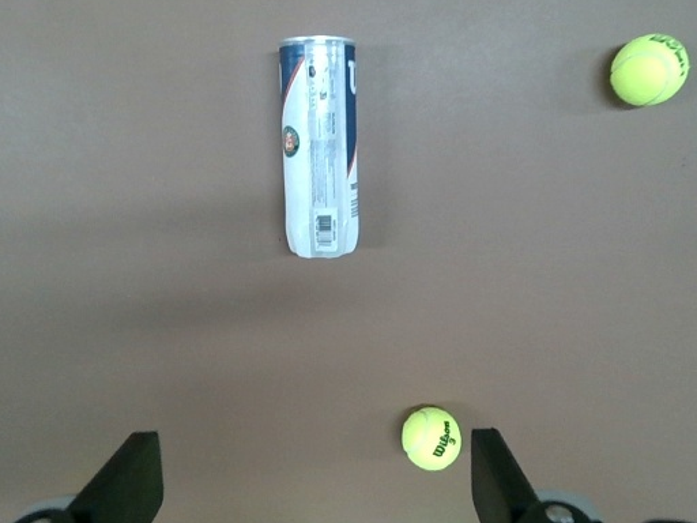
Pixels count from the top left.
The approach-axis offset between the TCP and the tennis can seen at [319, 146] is 34.7 cm.
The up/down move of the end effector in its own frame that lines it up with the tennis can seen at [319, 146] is 11.4 cm up.
